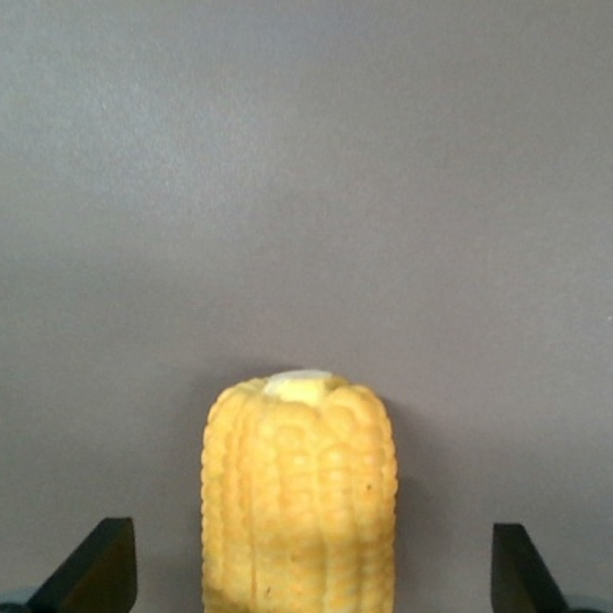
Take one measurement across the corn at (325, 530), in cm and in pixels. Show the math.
Actual size ≈ 4.8 cm
Endpoints: (203, 530), (393, 530)
Size in pixels = 393 − 203 = 190 px
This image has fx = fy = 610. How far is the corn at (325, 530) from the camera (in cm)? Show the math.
Distance = focal length × actual size ÷ size in pixels = 610 × 4.8 ÷ 190 = 15.4 cm
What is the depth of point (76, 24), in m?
0.183
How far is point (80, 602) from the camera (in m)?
0.120
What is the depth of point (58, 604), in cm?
11.3
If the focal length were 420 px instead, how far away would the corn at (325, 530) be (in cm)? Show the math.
Distance = focal length × actual size ÷ size in pixels = 420 × 4.8 ÷ 190 = 10.6 cm
